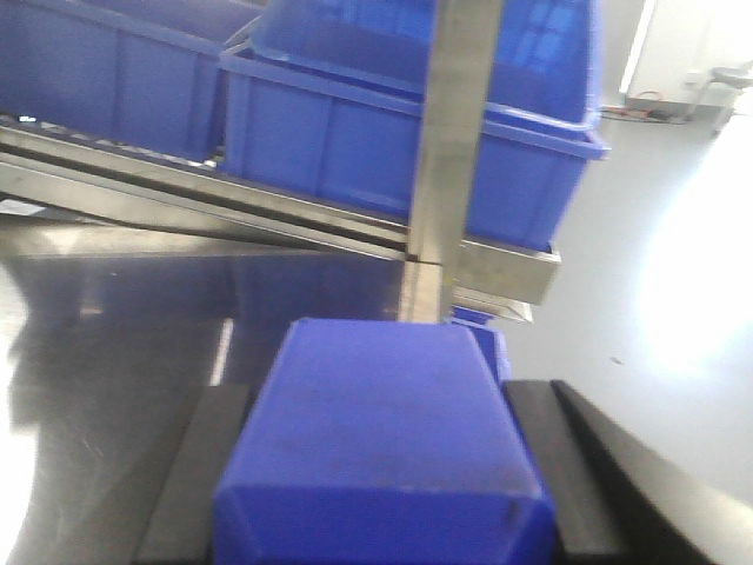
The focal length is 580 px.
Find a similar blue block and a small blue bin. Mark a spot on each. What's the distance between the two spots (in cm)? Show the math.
Similar blue block: at (380, 453), depth ≈ 7.8 cm
Small blue bin: at (370, 41), depth ≈ 96.5 cm
Difference in the image plane ≈ 39.2 cm
Depth difference = 96.5 − 7.8 = 88.7 cm
Straight-line distance = √(difference in the image plane² + depth difference²) = √(39.2² + 88.7²) = 97.0 cm
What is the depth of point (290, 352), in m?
0.109
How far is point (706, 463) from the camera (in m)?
1.489
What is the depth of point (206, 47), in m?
0.732
